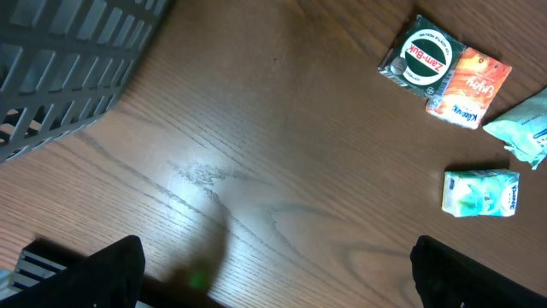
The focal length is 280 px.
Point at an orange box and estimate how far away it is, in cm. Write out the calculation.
Pixel: (460, 105)
Edge pixels: (448, 77), (491, 102)
Size in the image = sqrt((491 - 448)^2 + (102 - 77)^2) = 50 px
True size ≈ 5.3 cm
Depth = focal length * true size / size in the image = 280 * 5.3 / 50 = 29.7 cm
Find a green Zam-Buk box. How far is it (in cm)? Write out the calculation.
Pixel: (422, 56)
Edge pixels: (396, 41), (450, 76)
Size in the image = sqrt((450 - 396)^2 + (76 - 41)^2) = 64 px
True size ≈ 7.0 cm
Depth = focal length * true size / size in the image = 280 * 7.0 / 64 = 30.6 cm
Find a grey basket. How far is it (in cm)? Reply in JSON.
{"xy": [73, 41], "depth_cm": 16.4}
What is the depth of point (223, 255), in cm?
35.8
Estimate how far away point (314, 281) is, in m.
0.371
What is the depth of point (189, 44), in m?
0.300
